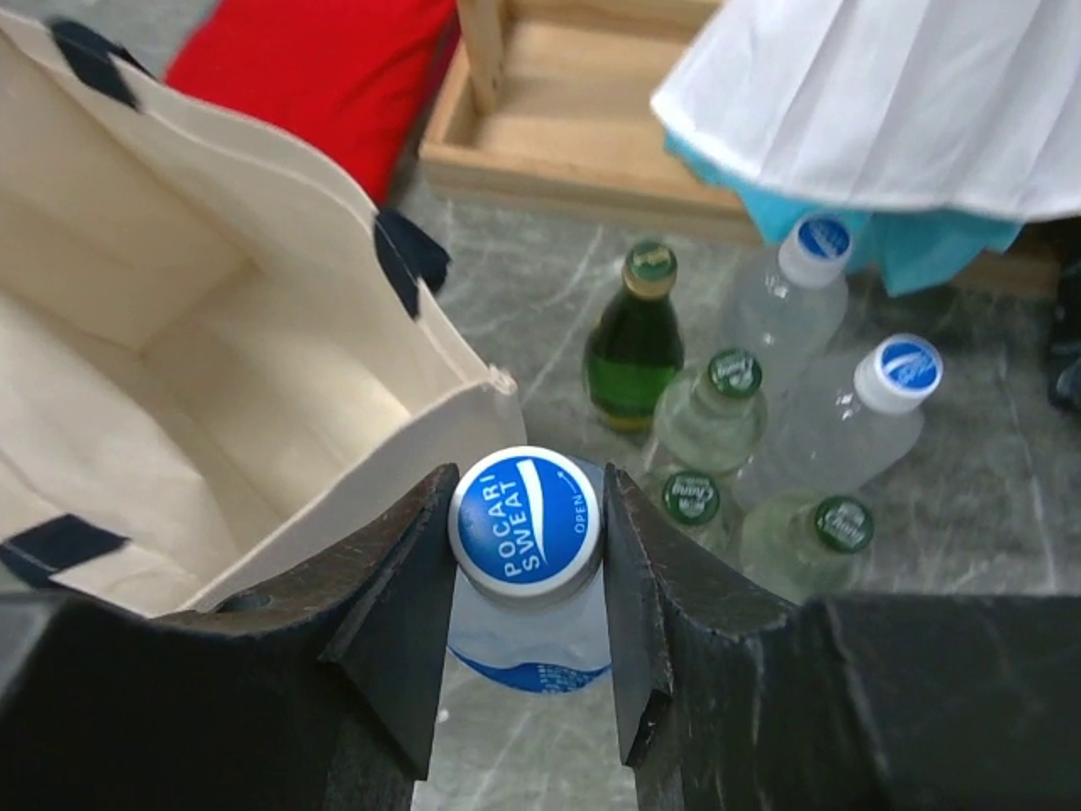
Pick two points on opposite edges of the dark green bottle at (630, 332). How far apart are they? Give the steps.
Actual span ≈ 5.8 cm
Edge pixels: (599, 318), (683, 358)
Span in the image = √((683 - 599)² + (358 - 318)²) = 93 px
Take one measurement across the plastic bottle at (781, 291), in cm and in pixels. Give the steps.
Actual span ≈ 6.1 cm
Edge pixels: (747, 262), (832, 336)
Span in the image = √((832 - 747)² + (336 - 262)²) = 113 px
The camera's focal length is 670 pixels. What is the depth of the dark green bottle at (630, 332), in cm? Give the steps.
Distance = focal length · actual span / span in the image = 670 · 5.8 / 93 = 41.8 cm
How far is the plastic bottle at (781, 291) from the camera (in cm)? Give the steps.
Distance = focal length · actual span / span in the image = 670 · 6.1 / 113 = 36.2 cm
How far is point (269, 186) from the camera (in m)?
0.33
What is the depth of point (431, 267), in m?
0.26
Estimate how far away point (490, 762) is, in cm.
42.4
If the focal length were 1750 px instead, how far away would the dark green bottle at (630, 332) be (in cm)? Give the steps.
Distance = focal length · actual span / span in the image = 1750 · 5.8 / 93 = 109.1 cm
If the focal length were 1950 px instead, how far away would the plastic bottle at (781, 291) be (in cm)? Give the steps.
Distance = focal length · actual span / span in the image = 1950 · 6.1 / 113 = 105.3 cm
